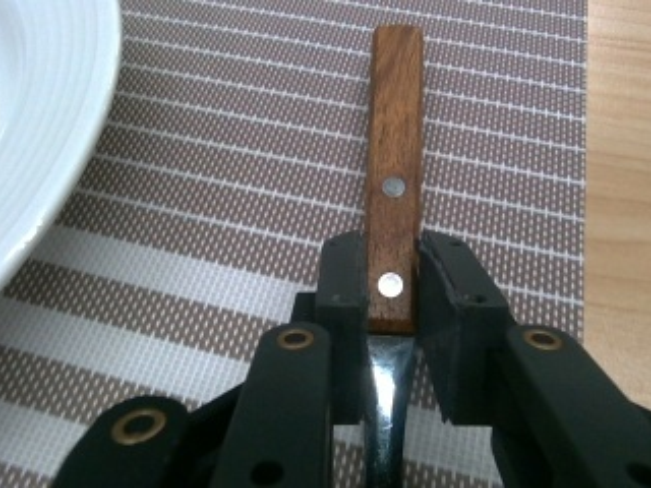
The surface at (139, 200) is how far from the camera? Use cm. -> 13.0cm
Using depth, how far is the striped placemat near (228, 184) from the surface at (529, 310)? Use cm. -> 8.9cm
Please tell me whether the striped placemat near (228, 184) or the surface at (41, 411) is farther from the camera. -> the striped placemat near (228, 184)
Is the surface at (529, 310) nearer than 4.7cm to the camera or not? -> no
